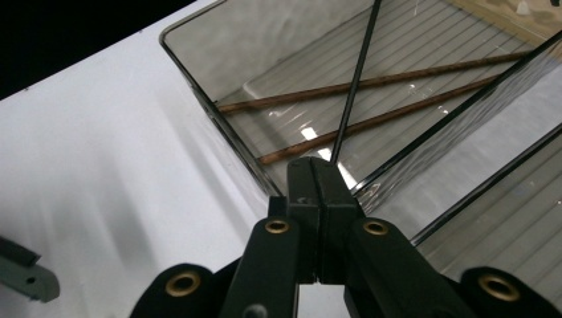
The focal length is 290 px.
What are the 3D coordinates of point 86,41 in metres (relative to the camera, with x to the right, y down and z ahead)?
(-0.226, -0.137, 0.333)

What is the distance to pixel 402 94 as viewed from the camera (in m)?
0.223

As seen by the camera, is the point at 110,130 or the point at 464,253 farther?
the point at 110,130

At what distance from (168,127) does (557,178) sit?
0.276m

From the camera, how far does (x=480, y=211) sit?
0.175m

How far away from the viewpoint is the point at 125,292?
183mm

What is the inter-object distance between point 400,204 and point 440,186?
0.029 m

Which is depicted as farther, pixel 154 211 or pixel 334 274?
pixel 154 211

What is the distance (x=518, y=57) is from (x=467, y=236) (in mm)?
155

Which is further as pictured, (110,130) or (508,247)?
(110,130)

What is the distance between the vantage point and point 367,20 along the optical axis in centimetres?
26.8

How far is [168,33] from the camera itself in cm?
18.1

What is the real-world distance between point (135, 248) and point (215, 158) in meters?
0.083

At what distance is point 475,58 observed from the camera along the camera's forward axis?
0.229 metres

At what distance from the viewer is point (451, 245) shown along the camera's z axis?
0.168m

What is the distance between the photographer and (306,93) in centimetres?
23.0

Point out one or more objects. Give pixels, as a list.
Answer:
- chopstick tray (199,85)

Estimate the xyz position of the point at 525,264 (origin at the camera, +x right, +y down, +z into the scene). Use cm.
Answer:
(13.6, 5.8, 15.9)
